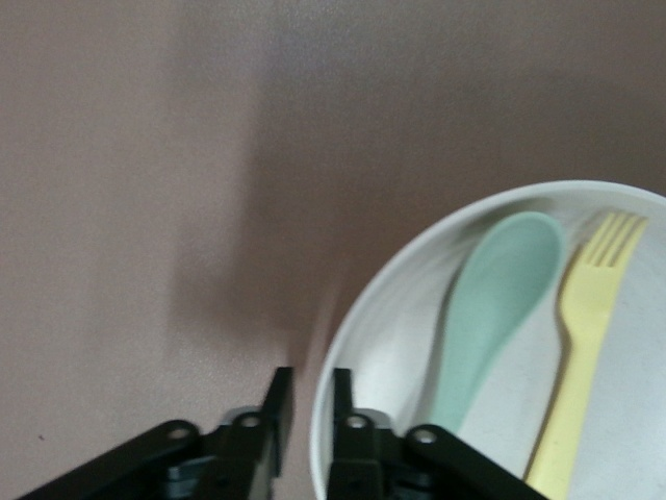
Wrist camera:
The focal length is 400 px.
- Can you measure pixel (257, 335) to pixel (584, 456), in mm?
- Around 149 millimeters, point to point.
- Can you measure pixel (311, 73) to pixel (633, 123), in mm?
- Around 139 millimeters, point to point.
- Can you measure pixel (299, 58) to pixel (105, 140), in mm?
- Around 80 millimeters, point to point.
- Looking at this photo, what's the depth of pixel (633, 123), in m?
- Close to 0.17 meters.
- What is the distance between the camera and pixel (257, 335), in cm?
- Roughly 17 centimeters from the viewpoint.
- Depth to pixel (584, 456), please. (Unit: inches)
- The camera is 7 inches from pixel (584, 456).
